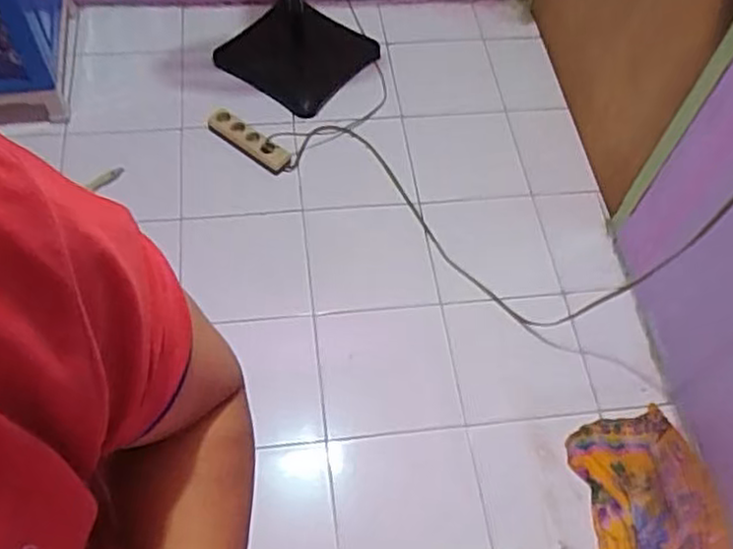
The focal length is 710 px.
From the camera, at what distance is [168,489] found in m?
0.37

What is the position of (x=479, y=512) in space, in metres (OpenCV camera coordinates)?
(0.225, 0.474, 1.409)

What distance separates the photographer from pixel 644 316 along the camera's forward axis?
5.210 ft

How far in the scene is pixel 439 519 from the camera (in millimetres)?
1405

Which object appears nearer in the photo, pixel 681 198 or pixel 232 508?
pixel 232 508

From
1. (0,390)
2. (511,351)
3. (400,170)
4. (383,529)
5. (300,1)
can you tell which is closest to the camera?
(0,390)

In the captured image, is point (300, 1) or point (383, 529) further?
point (300, 1)

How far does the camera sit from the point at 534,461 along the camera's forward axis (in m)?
1.45

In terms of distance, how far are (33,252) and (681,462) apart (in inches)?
59.11

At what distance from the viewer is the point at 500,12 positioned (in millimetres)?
2300

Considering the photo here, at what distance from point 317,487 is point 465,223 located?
2.429 ft

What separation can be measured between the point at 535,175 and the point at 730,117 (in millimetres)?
625

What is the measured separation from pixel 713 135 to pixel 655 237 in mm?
295

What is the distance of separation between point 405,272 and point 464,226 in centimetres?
21.0

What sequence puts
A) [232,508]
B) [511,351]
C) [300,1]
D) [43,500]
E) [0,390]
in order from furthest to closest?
[300,1] > [511,351] > [232,508] > [43,500] > [0,390]

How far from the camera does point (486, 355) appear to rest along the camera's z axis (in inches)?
61.93

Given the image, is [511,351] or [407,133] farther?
[407,133]

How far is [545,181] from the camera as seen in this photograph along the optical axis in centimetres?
189.0

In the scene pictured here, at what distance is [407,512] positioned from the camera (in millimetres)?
1417

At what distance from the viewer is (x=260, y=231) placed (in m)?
1.74

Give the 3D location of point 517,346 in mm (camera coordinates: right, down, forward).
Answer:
(339, 162, 1584)

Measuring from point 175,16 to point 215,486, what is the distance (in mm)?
1937

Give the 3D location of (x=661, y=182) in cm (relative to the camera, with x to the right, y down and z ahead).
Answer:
(65.3, -20.4, 156.3)
